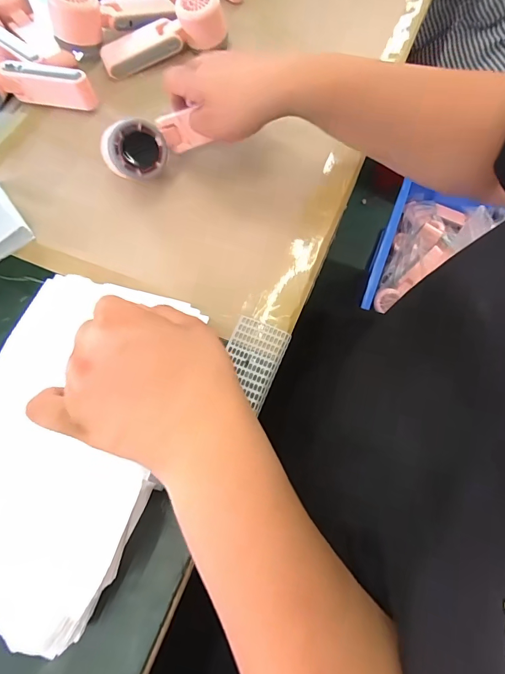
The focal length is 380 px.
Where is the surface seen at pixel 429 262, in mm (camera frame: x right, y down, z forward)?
(326, -140, 668)

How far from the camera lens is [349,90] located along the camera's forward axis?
327 millimetres

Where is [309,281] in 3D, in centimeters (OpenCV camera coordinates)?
(5.9, -5.9, 38.2)

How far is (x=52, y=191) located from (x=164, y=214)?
5.09 inches

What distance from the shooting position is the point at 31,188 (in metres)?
0.43

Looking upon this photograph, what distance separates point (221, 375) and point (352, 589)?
0.17m

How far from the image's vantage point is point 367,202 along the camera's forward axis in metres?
1.26

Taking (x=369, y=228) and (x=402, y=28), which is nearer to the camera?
(x=402, y=28)

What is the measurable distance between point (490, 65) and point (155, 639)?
44.04 inches

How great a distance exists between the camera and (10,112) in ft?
1.53

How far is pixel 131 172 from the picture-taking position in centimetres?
38.6

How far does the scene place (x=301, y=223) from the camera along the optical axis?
0.41m

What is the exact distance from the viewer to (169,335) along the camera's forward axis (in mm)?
229

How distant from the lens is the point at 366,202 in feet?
4.14

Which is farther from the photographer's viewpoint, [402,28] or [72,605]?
[402,28]

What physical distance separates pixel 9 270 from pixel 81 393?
0.25 meters

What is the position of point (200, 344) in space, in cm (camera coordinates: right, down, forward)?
(-3.1, 0.3, 23.5)

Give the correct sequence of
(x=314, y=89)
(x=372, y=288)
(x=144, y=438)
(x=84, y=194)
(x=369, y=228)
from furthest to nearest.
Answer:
(x=369, y=228), (x=372, y=288), (x=84, y=194), (x=314, y=89), (x=144, y=438)

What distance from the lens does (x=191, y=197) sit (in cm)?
43.0

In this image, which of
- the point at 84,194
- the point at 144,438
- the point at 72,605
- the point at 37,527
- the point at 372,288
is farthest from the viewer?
the point at 372,288

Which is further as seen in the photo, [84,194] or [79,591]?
[84,194]

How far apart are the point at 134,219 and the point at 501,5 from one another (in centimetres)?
93.2

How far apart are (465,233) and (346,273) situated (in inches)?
22.43
